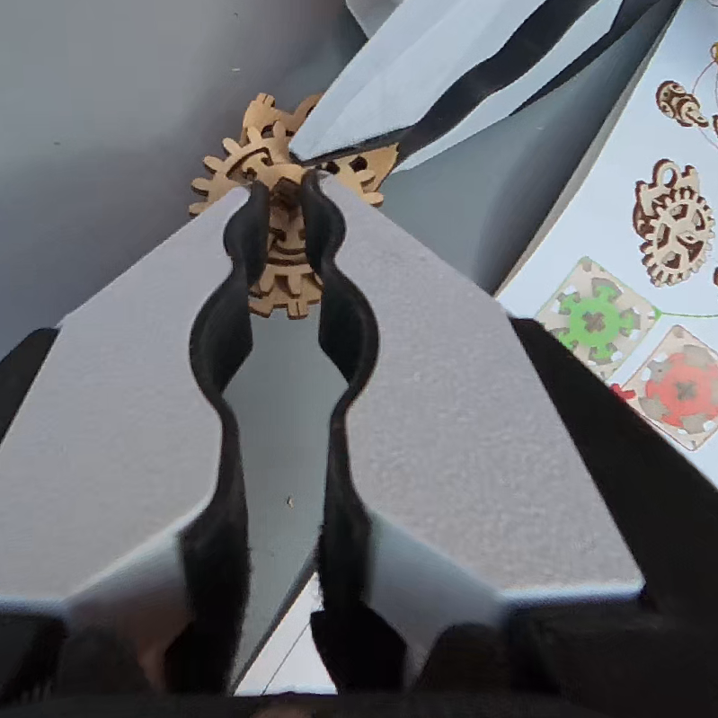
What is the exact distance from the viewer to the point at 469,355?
3.67 inches

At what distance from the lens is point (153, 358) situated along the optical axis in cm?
8.9

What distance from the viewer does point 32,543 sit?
6.9 centimetres

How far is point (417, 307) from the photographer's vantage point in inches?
3.93

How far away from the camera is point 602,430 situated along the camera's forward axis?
0.278 ft

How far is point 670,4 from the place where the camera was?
0.232 metres

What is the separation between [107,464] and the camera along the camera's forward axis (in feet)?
0.252
